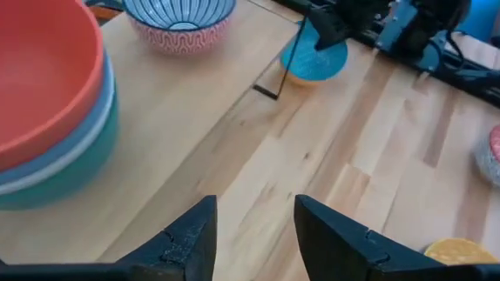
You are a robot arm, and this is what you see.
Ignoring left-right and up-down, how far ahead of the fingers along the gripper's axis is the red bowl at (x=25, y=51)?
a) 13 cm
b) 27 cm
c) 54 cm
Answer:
a
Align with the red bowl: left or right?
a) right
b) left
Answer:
b
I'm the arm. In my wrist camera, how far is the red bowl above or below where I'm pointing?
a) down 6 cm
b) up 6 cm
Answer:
b
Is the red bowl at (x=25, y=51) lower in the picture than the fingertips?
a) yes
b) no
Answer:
b
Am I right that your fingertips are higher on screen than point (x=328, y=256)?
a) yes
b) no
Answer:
a
